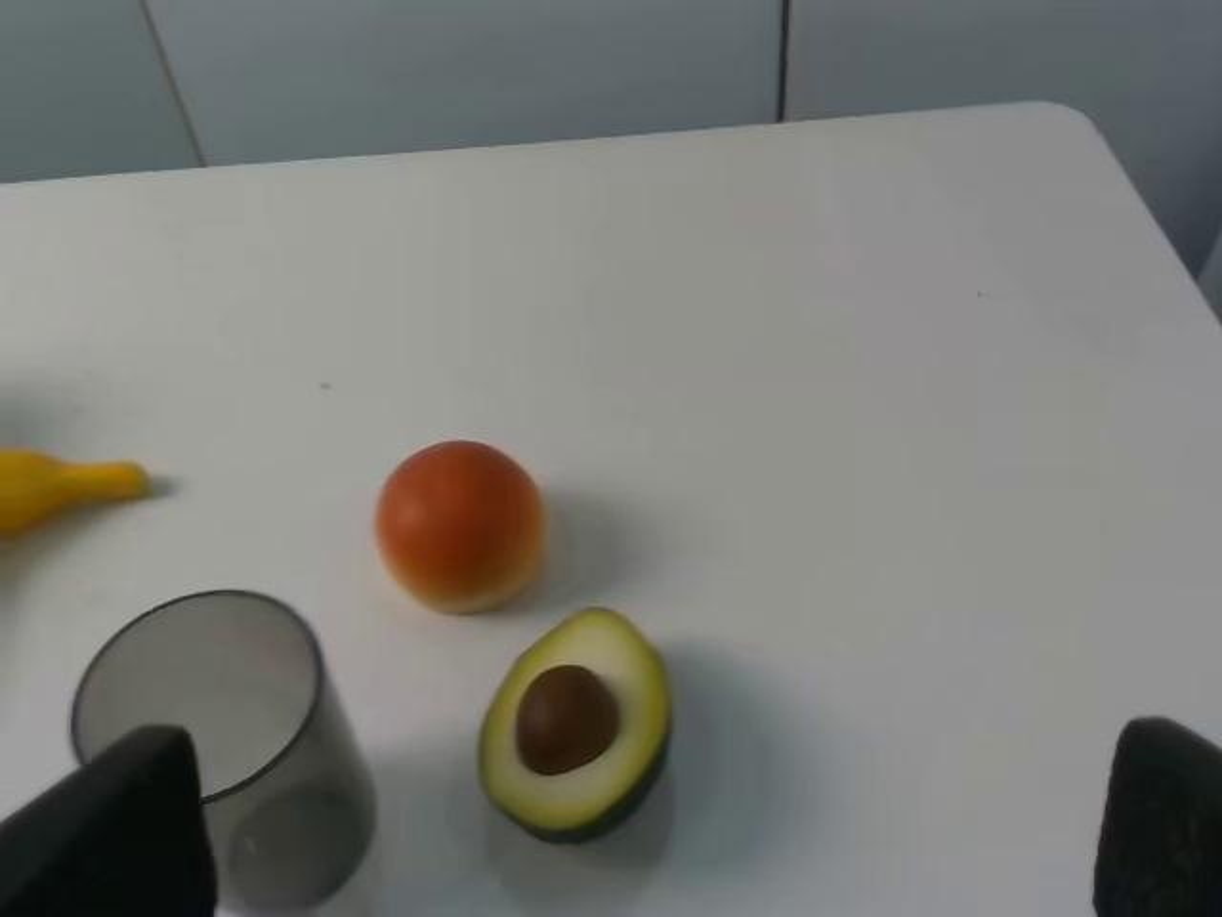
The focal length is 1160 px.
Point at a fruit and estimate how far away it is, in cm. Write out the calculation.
Pixel: (575, 734)
Edges: (518, 822), (642, 636)
Apparent size = √((642 - 518)² + (822 - 636)²) = 224 px
Real size ≈ 7.4 cm
Distance = focal length × real size / apparent size = 1160 × 7.4 / 224 = 38.3 cm
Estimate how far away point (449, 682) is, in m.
0.43
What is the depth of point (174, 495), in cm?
50.1
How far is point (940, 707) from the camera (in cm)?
41.9
